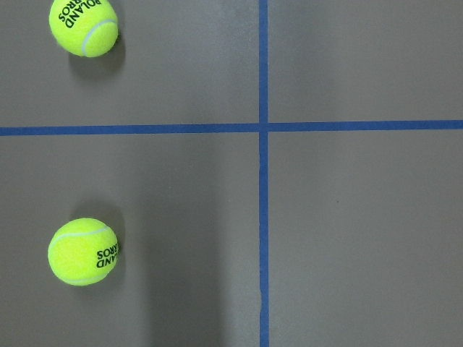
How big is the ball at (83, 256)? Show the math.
True size ≈ 6.6 cm
Opposite edges: (83, 218), (83, 285)
Size in pixels = 285 − 218 = 67 px
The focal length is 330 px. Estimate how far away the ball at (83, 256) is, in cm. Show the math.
Depth = focal length × true size / size in pixels = 330 × 6.6 / 67 = 32.5 cm
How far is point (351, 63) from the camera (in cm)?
37.7
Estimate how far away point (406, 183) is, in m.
0.37
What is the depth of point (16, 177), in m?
0.40
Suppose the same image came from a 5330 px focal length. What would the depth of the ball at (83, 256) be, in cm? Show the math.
Depth = focal length × true size / size in pixels = 5330 × 6.6 / 67 = 525.0 cm
